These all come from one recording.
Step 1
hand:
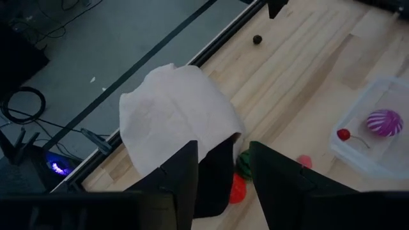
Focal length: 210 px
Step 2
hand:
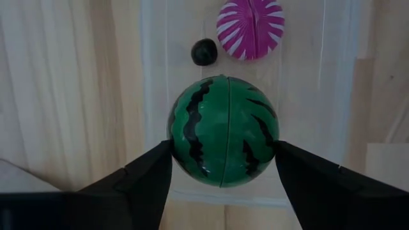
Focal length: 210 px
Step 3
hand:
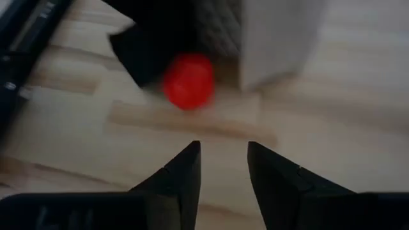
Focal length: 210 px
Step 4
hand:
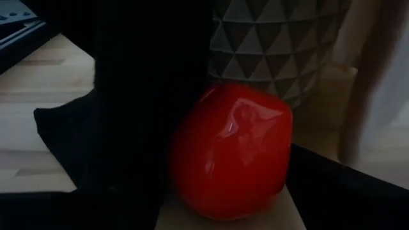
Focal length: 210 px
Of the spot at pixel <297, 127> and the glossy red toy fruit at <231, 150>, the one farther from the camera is the spot at pixel <297, 127>.
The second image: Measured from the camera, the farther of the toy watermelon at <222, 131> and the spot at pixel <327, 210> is the toy watermelon at <222, 131>.
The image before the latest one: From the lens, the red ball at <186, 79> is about 208 millimetres away.
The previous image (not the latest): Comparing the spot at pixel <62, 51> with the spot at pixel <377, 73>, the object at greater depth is the spot at pixel <62, 51>.
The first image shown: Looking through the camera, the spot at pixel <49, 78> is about 1778 millimetres away.
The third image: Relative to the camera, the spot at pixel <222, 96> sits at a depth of 253 millimetres.
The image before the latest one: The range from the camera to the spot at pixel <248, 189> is 215 millimetres.
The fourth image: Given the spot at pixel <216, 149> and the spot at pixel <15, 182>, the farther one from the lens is the spot at pixel <15, 182>.
